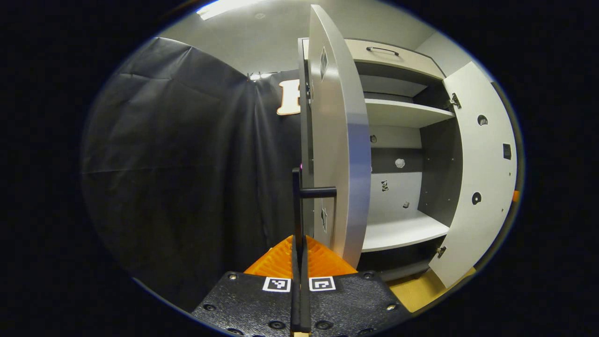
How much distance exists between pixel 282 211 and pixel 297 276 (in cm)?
23.9

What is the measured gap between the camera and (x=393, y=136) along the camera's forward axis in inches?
5.90

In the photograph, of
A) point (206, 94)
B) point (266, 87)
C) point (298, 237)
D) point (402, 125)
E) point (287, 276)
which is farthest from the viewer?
point (266, 87)

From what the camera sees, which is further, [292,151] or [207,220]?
[292,151]

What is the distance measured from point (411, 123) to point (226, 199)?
28.6 cm

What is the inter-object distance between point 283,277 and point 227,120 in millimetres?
255

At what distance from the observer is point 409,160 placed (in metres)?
0.151

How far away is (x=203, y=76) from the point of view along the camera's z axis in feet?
0.552

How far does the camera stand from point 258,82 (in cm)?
27.3

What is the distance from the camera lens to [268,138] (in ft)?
0.928

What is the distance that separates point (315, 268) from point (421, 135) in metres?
0.204

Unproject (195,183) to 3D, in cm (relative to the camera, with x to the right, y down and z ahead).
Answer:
(-15.6, 2.2, 18.6)

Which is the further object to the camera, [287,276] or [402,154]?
[402,154]

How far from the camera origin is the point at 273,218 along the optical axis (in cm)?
29.6

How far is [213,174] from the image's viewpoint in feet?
0.671

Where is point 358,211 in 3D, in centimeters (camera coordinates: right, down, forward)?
(2.9, 2.3, 6.6)

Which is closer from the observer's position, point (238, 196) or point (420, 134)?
point (420, 134)

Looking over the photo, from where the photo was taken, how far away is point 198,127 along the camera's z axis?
183mm

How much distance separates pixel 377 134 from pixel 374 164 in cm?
4.0

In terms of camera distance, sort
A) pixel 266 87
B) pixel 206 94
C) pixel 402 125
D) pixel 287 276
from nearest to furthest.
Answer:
pixel 287 276, pixel 402 125, pixel 206 94, pixel 266 87

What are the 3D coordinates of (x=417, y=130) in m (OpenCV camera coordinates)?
(0.154, -0.059, 0.143)

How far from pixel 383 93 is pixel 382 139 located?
67 mm

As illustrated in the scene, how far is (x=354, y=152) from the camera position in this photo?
0.212 feet
